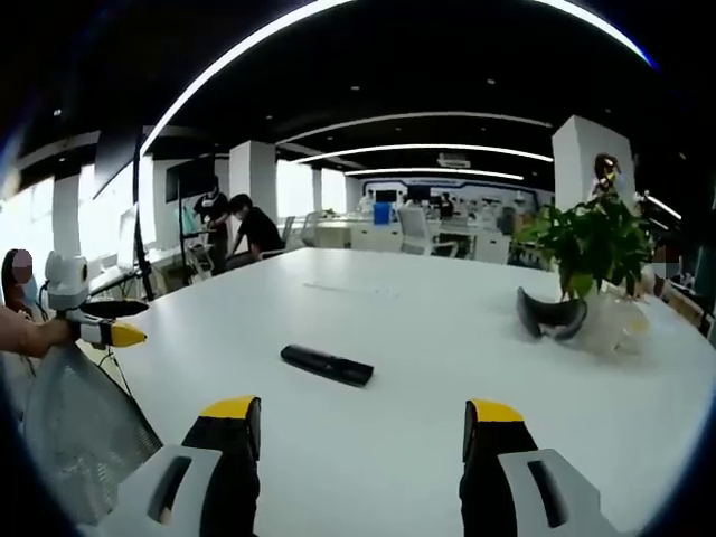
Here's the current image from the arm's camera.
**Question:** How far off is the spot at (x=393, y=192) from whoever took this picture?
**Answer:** 479.2cm.

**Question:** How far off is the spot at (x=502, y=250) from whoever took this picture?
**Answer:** 227.5cm.

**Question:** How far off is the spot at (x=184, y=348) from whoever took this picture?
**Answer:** 35.9cm.

